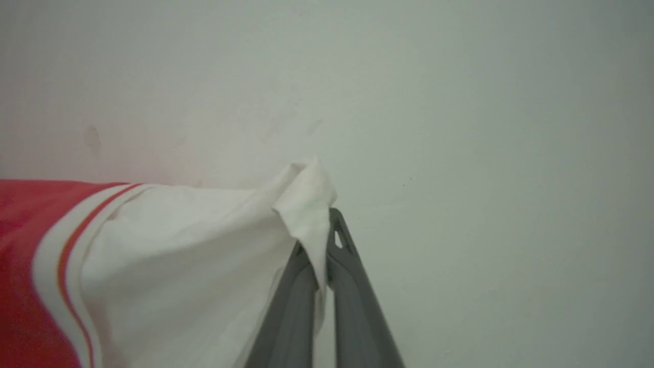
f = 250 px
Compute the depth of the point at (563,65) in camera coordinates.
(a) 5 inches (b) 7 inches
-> (b)
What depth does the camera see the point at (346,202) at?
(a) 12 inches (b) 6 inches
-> (b)
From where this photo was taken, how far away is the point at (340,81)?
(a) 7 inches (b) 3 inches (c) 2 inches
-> (a)
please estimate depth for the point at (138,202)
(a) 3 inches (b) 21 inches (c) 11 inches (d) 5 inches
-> (d)
